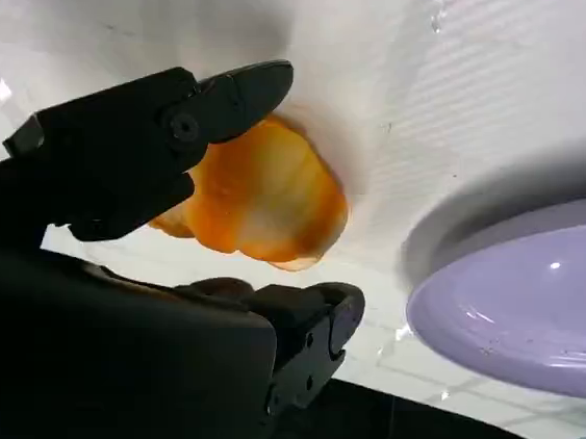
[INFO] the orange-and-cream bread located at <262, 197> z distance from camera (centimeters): 15.6
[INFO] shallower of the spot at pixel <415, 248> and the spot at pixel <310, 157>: spot at pixel <310, 157>
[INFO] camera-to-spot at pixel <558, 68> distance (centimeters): 12.2
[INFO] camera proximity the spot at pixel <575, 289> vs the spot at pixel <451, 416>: spot at pixel <575, 289>
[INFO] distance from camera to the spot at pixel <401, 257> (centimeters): 22.5
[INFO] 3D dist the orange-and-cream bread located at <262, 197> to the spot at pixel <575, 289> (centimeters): 16.6
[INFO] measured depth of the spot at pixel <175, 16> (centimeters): 14.0
